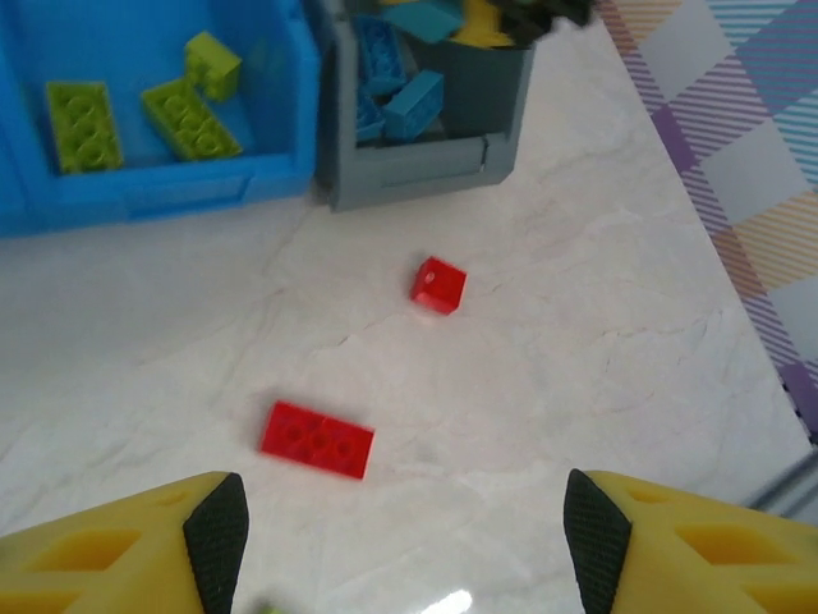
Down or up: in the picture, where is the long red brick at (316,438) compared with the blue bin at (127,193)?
Down.

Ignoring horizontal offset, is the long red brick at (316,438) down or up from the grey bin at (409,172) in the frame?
Down.

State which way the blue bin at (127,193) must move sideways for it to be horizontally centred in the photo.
Right.

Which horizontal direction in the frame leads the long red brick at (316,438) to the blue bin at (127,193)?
Left.

